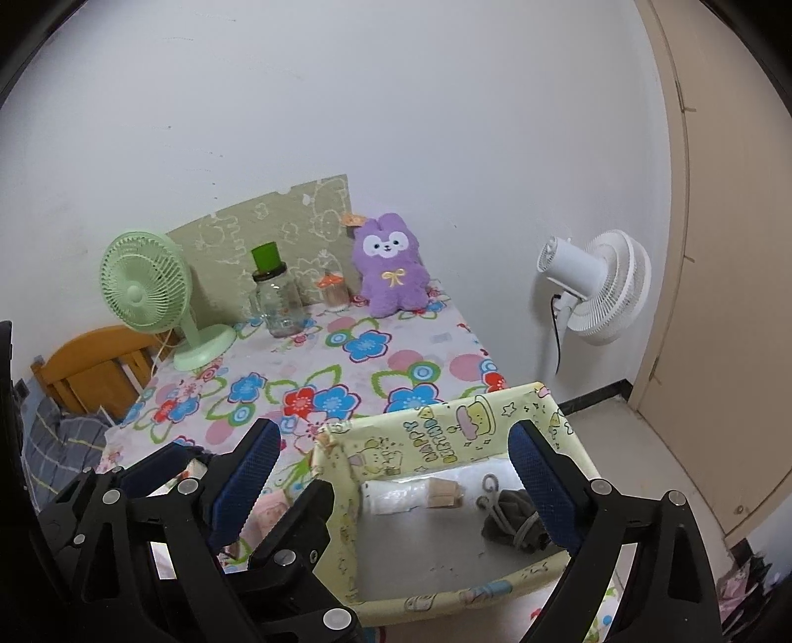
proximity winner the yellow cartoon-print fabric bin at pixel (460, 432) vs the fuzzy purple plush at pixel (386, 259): yellow cartoon-print fabric bin
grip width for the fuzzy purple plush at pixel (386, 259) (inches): 4.7
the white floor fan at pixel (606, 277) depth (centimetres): 54.8
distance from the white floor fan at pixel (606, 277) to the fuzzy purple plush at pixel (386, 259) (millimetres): 488
